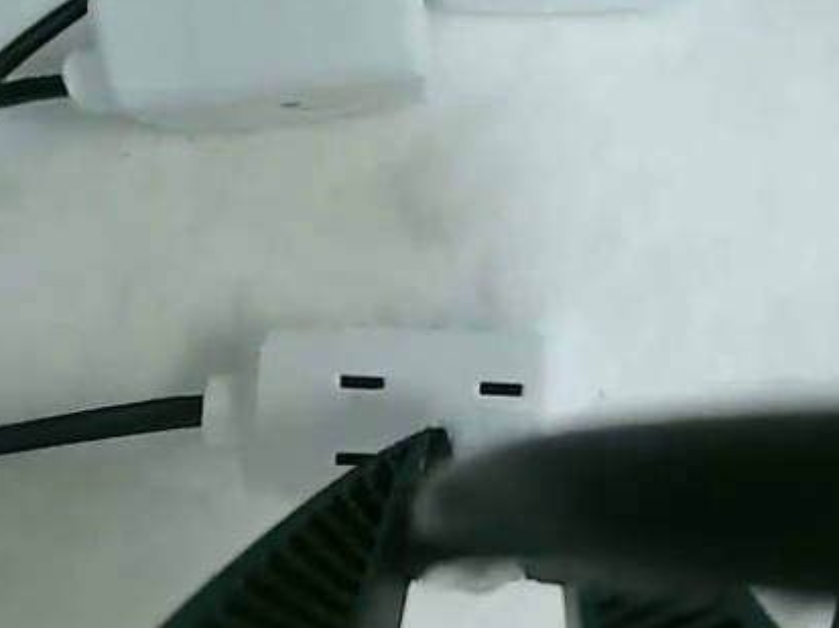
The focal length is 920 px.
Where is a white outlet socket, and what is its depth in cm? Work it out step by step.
Location: (393, 403)
Edges: (204, 412), (539, 412)
Size in pixels = 539 - 204 = 335 px
Real size ≈ 5.7 cm
Distance from the camera = focal length · real size / size in pixels = 920 · 5.7 / 335 = 15.7 cm
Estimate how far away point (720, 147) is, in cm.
16.9
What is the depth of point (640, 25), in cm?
16.8
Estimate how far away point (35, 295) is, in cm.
16.0
